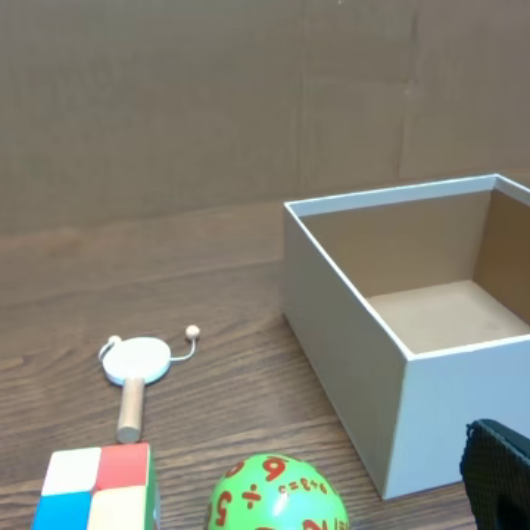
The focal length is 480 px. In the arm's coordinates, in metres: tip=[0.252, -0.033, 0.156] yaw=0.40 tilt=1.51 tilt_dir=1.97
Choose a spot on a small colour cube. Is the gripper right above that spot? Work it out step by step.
Small colour cube: pixel (99, 490)
Spot straight below the gripper: below the image
Error right in the image ≈ -0.067 m
Error up in the image ≈ 0.075 m
Image right, in the arm's axes = (cos(yaw), sin(yaw)) = (cos(0.40), sin(0.40)) = (0.921, 0.389)
Image up, in the arm's axes = (-sin(yaw), cos(yaw)) = (-0.389, 0.921)
Move = error right · image right + error up · image up = -0.067 · (0.921, 0.389) + 0.075 · (-0.389, 0.921) = (-0.091, 0.043) m
Goal = tip + move = (0.252, -0.033) + (-0.091, 0.043) = (0.161, 0.010) m
Distance to move = √((-0.091)² + 0.043²) = 0.101 m
Lined up (within 0.02 m)? 0.101 ≥ 0.02, so no
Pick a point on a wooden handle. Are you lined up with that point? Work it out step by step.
Wooden handle: pixel (131, 404)
Spot straight below the gripper: below the image
Error right in the image ≈ -0.073 m
Error up in the image ≈ 0.162 m
Image right, in the arm's axes = (cos(yaw), sin(yaw)) = (cos(0.40), sin(0.40)) = (0.921, 0.389)
Image up, in the arm's axes = (-sin(yaw), cos(yaw)) = (-0.389, 0.921)
Move = error right · image right + error up · image up = -0.073 · (0.921, 0.389) + 0.162 · (-0.389, 0.921) = (-0.130, 0.121) m
Goal = tip + move = (0.252, -0.033) + (-0.130, 0.121) = (0.122, 0.088) m
Distance to move = √((-0.130)² + 0.121²) = 0.178 m
Lined up (within 0.02 m)? 0.178 ≥ 0.02, so no
